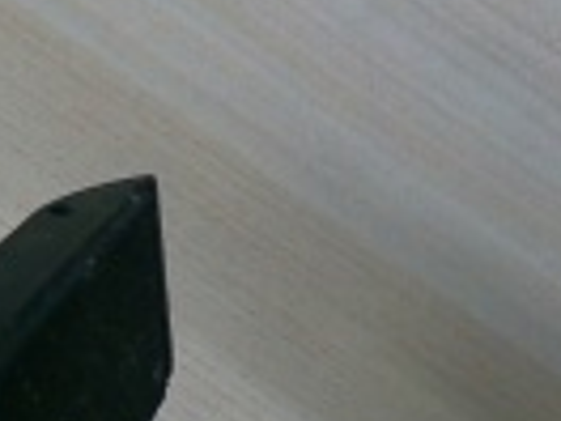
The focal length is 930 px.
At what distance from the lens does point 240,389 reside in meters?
0.160

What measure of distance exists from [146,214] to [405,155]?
7.6cm

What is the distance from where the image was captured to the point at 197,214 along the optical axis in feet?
0.545

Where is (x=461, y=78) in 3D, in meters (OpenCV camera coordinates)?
(0.033, -0.024, 0.162)

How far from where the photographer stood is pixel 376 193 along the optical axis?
0.531 ft

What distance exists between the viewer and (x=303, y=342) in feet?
0.525

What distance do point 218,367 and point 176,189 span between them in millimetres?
32

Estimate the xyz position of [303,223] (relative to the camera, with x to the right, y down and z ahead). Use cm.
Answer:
(0.5, 0.2, 16.3)

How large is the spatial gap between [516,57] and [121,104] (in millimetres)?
71

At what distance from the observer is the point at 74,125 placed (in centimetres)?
17.2

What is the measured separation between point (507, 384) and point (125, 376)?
8.3 centimetres

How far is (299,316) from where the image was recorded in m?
0.161

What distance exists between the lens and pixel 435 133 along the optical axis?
0.530 feet

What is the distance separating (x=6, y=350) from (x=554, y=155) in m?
0.112

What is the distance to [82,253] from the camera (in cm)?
8.3

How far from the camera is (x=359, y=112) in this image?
0.164 metres

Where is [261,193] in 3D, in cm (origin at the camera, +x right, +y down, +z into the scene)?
(-0.3, -0.3, 16.5)
